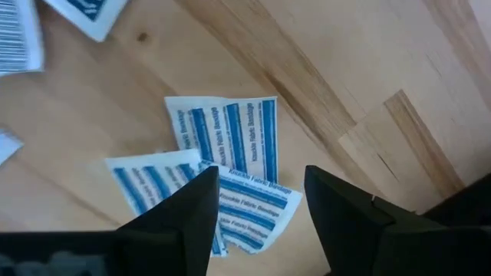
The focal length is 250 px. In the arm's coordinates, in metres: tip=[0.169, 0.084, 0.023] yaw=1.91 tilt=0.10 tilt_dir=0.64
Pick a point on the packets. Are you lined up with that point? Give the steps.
Packets: pixel (229, 146)
Spot straight below the gripper: (261, 144)
Error right in the image ≈ -0.018 m
Error up in the image ≈ 0.000 m
Image right, in the arm's axes = (cos(yaw), sin(yaw)) = (cos(1.91), sin(1.91)) = (-0.333, 0.943)
Image up, in the arm's axes = (-sin(yaw), cos(yaw)) = (-0.943, -0.333)
Move = error right × image right + error up × image up = -0.018 × (-0.333, 0.943) + 0.000 × (-0.943, -0.333) = (0.006, -0.017) m
Goal = tip + move = (0.169, 0.084) + (0.006, -0.017) = (0.175, 0.067) m
Length of the move = √(0.006² + (-0.017)²) = 0.018 m
Lined up (within 0.02 m)? 0.018 < 0.02, so yes
